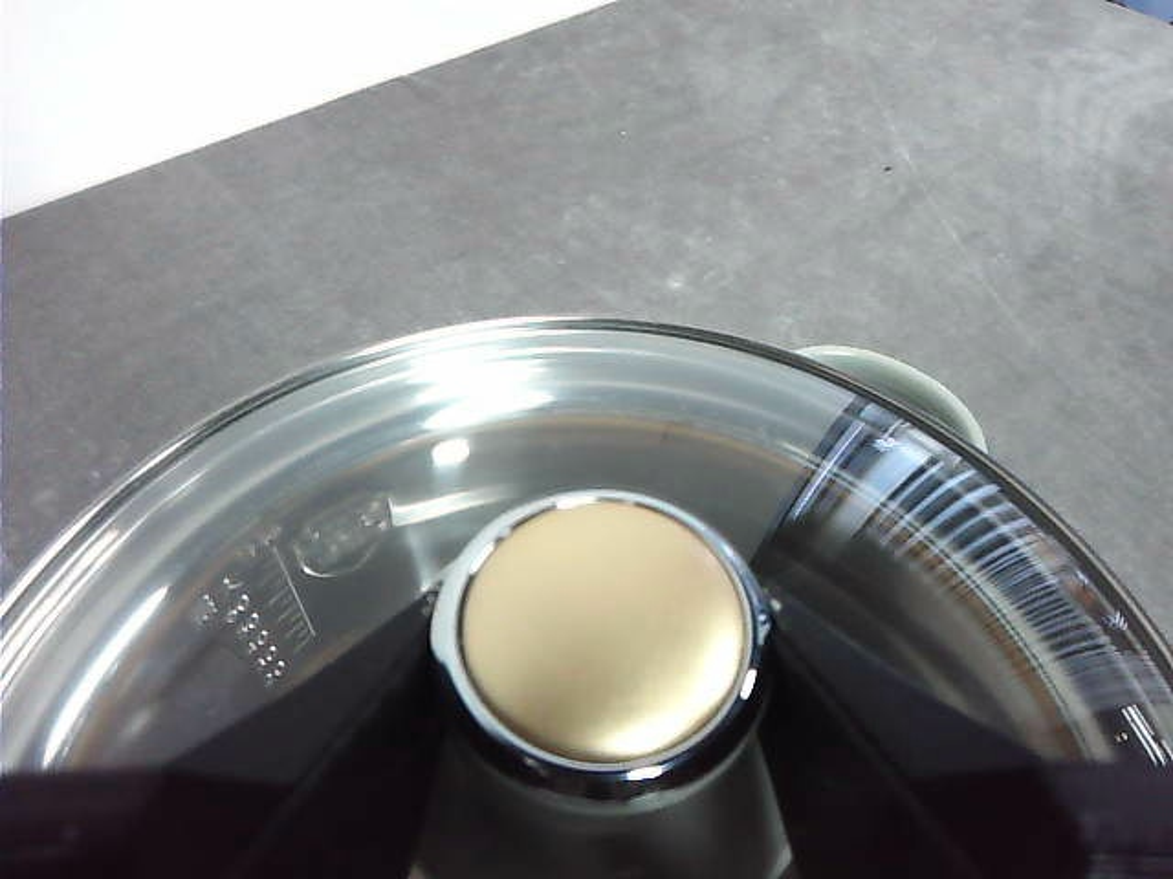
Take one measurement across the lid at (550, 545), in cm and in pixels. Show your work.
Real span ≈ 20.3 cm
Opposite edges: (45, 553), (1075, 538)
Apparent span = √((1075 - 45)² + (553 - 538)²) = 1030 px
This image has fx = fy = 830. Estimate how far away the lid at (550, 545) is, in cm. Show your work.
Distance = focal length · real span / apparent span = 830 · 20.3 / 1030 = 16.4 cm
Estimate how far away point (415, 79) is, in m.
0.589
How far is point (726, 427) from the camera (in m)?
0.190
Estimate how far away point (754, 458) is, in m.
0.187
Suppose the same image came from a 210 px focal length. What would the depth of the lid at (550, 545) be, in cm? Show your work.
Distance = focal length · real span / apparent span = 210 · 20.3 / 1030 = 4.1 cm
